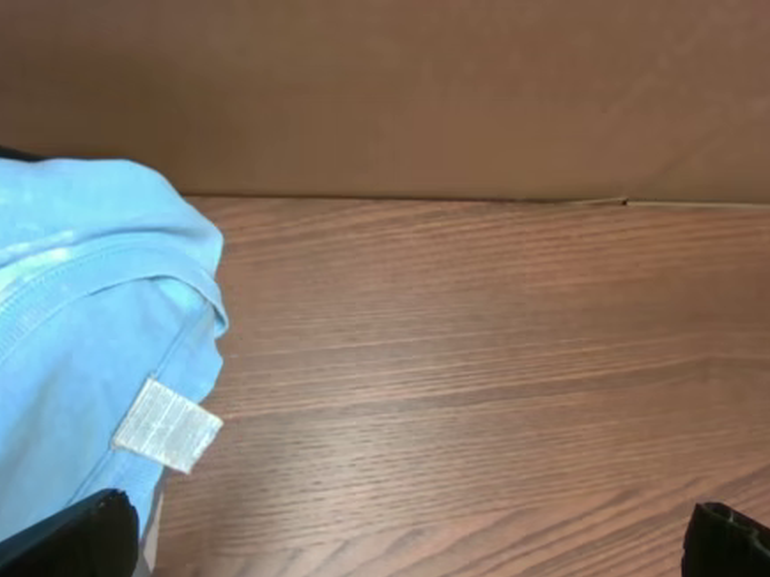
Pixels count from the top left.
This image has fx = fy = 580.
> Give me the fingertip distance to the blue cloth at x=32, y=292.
191 mm.
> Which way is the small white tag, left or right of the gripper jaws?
Left.
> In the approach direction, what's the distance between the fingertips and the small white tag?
116 mm.
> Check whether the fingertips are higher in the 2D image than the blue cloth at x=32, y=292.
No.
